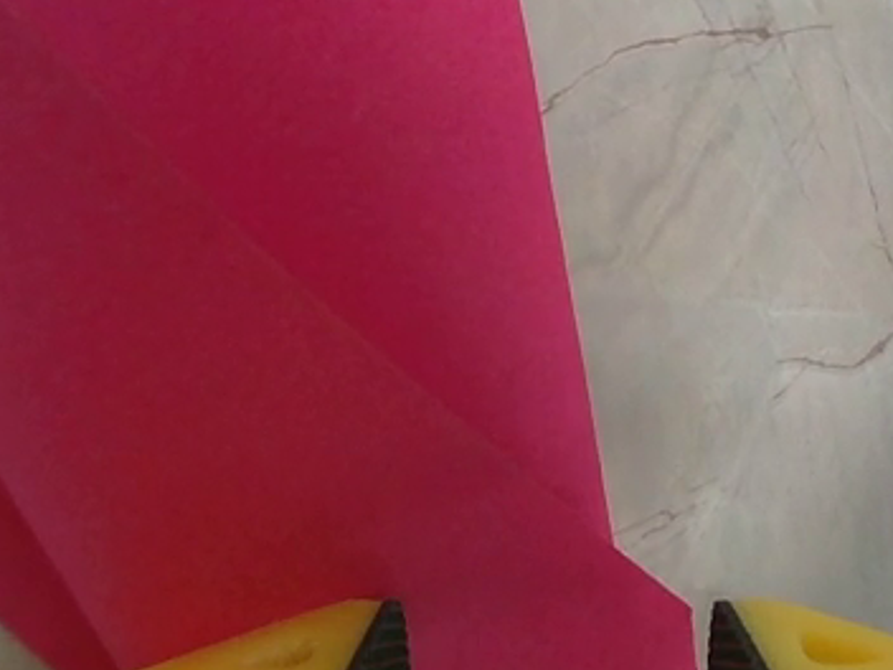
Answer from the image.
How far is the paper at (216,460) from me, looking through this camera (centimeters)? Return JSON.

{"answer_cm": 8.8}

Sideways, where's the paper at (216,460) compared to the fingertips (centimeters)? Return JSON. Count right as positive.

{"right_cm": -3.0}

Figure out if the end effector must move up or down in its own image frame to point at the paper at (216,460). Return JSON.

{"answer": "up"}

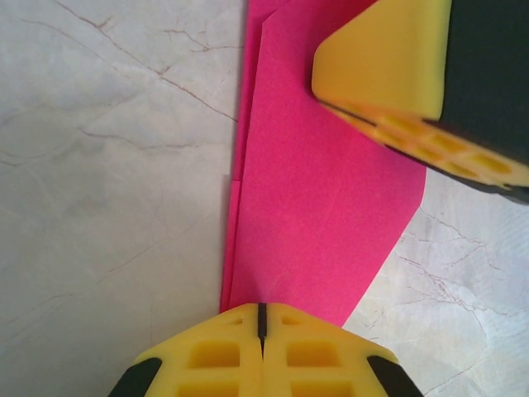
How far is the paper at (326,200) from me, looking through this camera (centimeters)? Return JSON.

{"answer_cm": 10.7}

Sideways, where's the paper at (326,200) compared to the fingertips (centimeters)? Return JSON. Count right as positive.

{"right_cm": 2.1}

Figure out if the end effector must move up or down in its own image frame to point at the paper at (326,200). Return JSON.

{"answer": "up"}

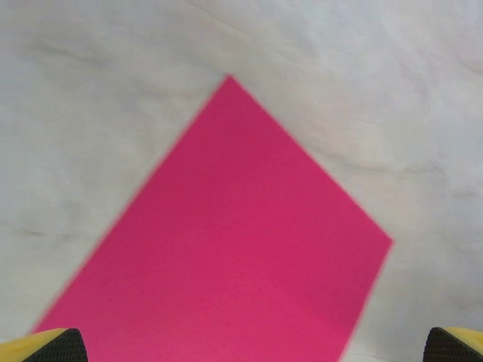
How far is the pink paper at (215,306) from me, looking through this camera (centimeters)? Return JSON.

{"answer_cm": 21.0}

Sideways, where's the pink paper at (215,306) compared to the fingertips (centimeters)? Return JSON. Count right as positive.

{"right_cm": -2.2}

